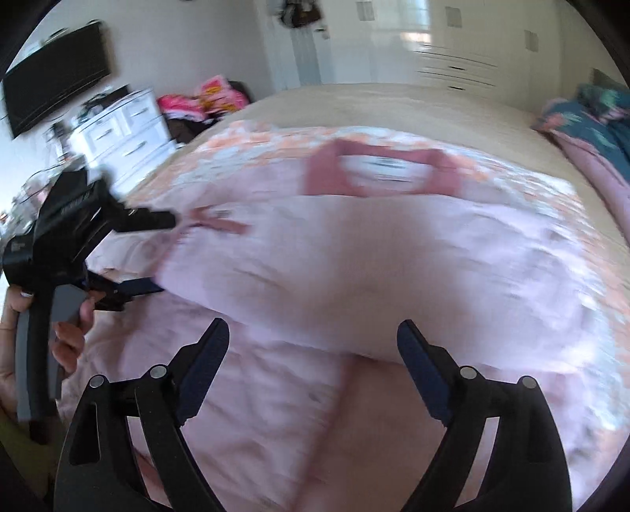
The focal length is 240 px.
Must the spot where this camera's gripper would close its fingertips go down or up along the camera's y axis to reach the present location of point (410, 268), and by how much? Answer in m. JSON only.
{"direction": "up", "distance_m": 0.029}

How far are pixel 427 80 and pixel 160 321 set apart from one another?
8.264ft

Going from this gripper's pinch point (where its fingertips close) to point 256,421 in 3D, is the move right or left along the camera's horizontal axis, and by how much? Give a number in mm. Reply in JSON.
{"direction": "left", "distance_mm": 41}

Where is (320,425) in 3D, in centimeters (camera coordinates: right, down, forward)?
(0.5, 11.2, 13.5)

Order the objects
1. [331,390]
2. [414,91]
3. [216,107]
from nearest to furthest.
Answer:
[331,390] < [414,91] < [216,107]

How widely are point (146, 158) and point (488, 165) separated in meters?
1.603

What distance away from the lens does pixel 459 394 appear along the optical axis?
0.058 metres

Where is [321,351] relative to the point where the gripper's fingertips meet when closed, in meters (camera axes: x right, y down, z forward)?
(0.005, 0.033, 0.045)

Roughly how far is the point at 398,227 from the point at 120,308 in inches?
12.31

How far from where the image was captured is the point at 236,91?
1.627 m

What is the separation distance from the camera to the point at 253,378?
164 mm

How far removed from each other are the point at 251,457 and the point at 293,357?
0.280 feet

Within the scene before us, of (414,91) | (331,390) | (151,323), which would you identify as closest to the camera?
(331,390)

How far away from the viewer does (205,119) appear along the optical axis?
1349 millimetres

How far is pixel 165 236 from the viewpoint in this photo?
11.34 inches

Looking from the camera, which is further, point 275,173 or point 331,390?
point 275,173

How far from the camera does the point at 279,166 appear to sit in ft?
1.201

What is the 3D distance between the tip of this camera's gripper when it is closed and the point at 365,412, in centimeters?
7.6

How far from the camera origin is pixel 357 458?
11.4cm

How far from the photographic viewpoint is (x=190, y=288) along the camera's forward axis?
7.75 inches

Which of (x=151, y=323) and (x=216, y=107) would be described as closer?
(x=151, y=323)

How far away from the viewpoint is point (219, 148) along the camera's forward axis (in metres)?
0.549

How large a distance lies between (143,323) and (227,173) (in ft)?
1.139

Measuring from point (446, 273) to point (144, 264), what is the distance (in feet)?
1.128

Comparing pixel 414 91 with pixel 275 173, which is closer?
pixel 275 173

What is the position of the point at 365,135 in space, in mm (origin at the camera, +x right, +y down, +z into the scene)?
(109, -257, 449)

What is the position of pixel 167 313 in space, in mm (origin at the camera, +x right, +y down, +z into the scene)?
(-149, 56, 211)
